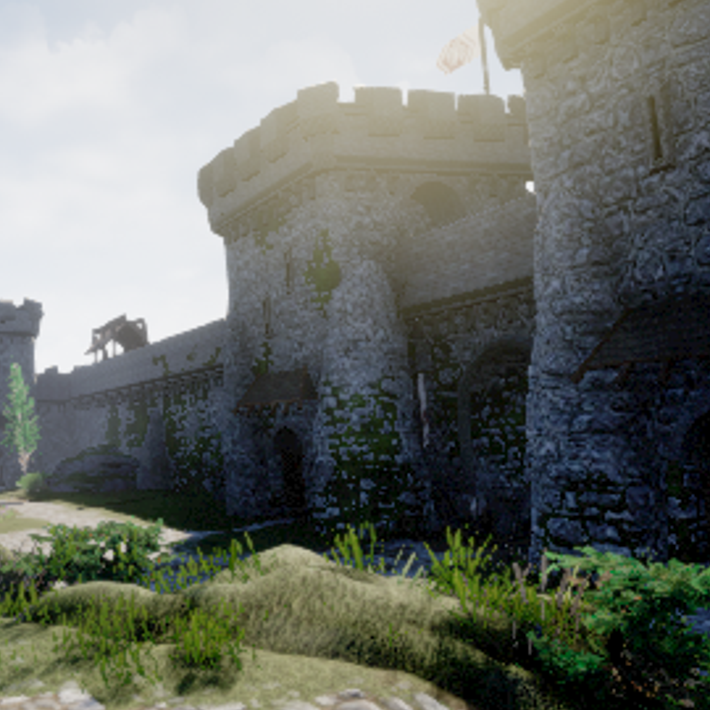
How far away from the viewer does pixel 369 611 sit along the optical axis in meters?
8.31

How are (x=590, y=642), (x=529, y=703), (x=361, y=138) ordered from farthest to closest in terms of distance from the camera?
1. (x=361, y=138)
2. (x=590, y=642)
3. (x=529, y=703)

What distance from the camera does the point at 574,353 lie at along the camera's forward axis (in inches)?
901

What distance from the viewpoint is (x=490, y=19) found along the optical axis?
2511 centimetres

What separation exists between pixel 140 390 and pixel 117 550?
2015 inches

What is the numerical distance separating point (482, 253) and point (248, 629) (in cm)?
2353

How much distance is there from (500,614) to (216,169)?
33.8 meters

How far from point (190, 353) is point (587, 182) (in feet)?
110

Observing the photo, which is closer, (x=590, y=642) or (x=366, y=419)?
(x=590, y=642)

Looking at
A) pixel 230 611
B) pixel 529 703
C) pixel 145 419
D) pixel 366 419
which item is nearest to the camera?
pixel 529 703

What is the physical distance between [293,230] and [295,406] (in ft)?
24.3

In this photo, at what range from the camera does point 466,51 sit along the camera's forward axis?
39.9 m

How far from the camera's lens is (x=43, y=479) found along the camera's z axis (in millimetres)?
61091

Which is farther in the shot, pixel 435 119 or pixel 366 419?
pixel 435 119

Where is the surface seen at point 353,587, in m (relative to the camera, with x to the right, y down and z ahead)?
(-0.08, 2.37, 8.75)

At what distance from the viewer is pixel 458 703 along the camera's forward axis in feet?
23.1

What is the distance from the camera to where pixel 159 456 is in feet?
189

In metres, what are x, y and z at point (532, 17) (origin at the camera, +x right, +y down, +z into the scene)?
(4.34, -8.83, 23.68)

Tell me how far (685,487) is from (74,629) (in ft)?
52.9

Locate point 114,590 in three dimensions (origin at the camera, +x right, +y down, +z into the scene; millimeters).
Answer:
(-2813, 2746, 9404)

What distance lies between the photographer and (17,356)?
7380 centimetres

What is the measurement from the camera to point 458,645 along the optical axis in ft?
25.3
